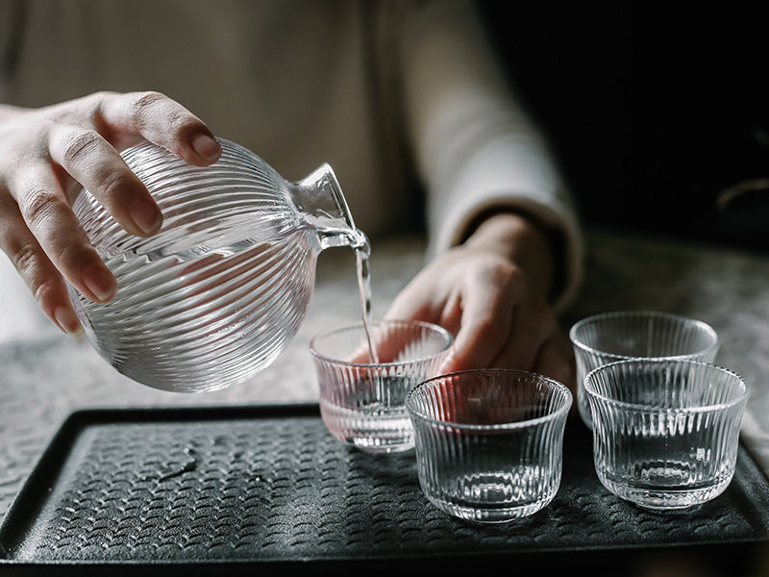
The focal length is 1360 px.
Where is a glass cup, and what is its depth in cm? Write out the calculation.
Location: (488, 442)
Endpoints: (415, 435), (561, 448)
Size in pixels = sqrt((561 - 415)^2 + (448 - 435)^2) = 147 px
True size: about 5.8 cm
Distance = focal length * true size / size in pixels = 1360 * 5.8 / 147 = 53.7 cm
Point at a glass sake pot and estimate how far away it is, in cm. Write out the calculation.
Location: (210, 266)
Endpoints: (101, 353), (332, 171)
Size in pixels = sqrt((332 - 101)^2 + (353 - 171)^2) = 294 px
True size: about 11.9 cm
Distance = focal length * true size / size in pixels = 1360 * 11.9 / 294 = 55.0 cm
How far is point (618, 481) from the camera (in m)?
0.544
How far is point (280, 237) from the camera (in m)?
0.557
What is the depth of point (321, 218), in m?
0.576
